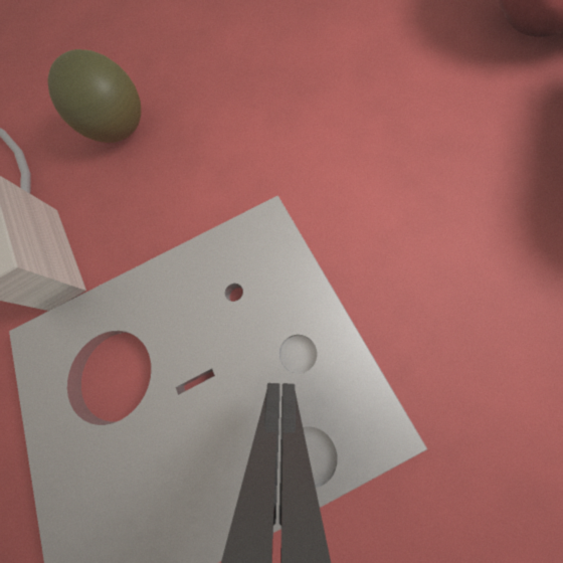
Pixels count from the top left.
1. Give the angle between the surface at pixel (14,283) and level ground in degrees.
90 deg
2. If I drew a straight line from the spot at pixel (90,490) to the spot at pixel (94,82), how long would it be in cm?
24.0 centimeters
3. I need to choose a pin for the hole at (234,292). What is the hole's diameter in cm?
1.1 centimeters
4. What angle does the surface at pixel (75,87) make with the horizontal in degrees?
39 deg
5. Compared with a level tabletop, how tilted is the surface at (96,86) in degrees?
50 deg
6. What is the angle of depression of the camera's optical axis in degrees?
72 deg
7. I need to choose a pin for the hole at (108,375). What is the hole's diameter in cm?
5.2 centimeters
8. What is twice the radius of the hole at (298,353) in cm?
2.1 centimeters
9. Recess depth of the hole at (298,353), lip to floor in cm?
0.5 centimeters
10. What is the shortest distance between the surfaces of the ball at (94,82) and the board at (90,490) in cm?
10.2 centimeters
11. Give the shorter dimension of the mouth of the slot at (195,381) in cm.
0.5 centimeters
